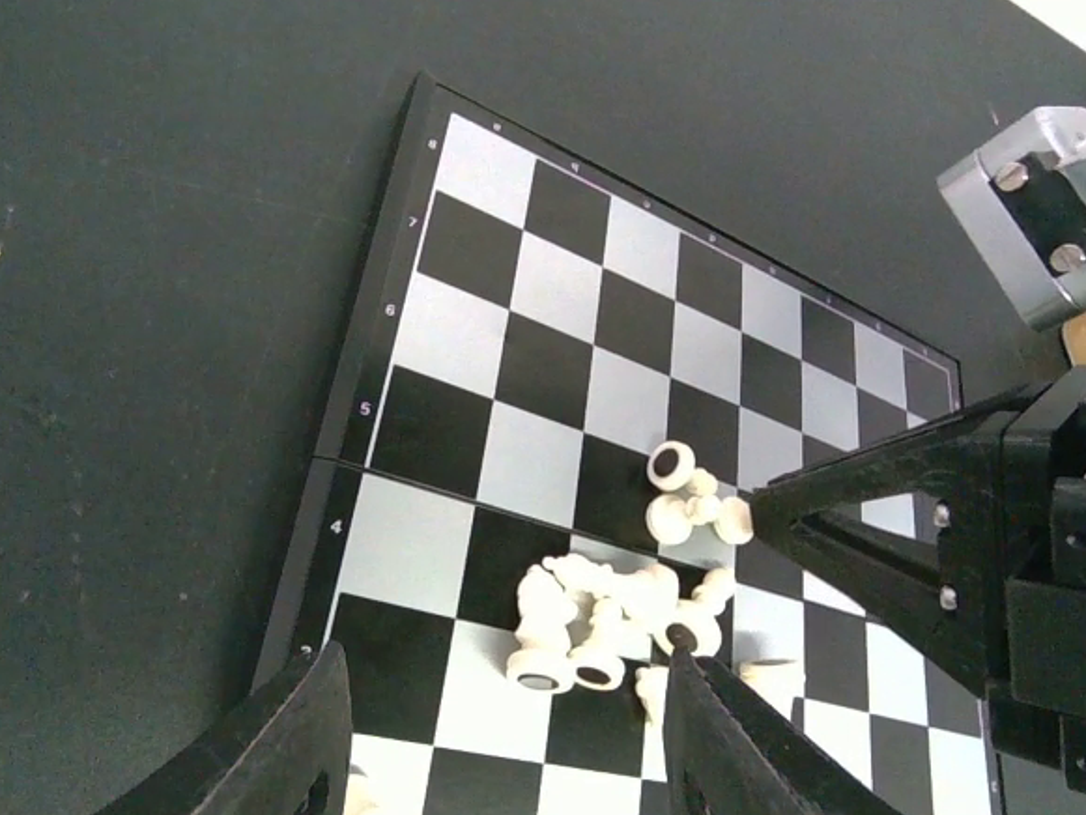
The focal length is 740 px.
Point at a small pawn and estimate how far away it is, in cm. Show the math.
Position in the image: (597, 658)
Endpoints: (597, 602), (597, 688)
Size in pixels = 688 − 602 = 86 px
Actual size ≈ 2.3 cm
Distance from the camera = focal length × actual size ÷ size in pixels = 740 × 2.3 ÷ 86 = 19.8 cm
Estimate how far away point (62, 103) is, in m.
0.200
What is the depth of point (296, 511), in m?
0.185
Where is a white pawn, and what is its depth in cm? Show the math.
Position in the image: (649, 683)
Endpoints: (652, 668), (652, 726)
Size in pixels = 726 − 668 = 58 px
Actual size ≈ 1.7 cm
Distance from the camera = focal length × actual size ÷ size in pixels = 740 × 1.7 ÷ 58 = 21.7 cm
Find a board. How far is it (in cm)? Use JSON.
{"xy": [550, 324], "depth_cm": 23.5}
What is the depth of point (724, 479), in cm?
25.0
